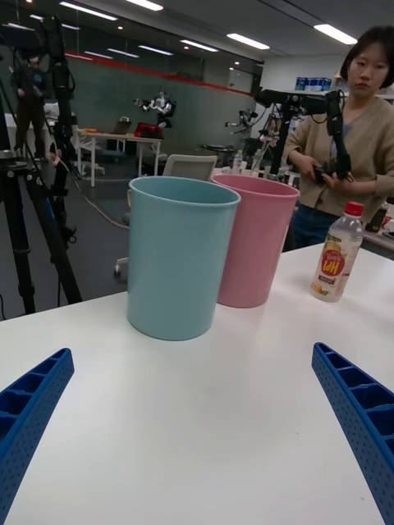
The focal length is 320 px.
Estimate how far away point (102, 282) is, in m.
2.164
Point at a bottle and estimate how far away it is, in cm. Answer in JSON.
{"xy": [341, 247], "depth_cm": 60.1}
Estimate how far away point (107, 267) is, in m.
2.374
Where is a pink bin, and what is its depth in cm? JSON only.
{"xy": [263, 217], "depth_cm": 49.2}
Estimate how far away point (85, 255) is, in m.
2.489
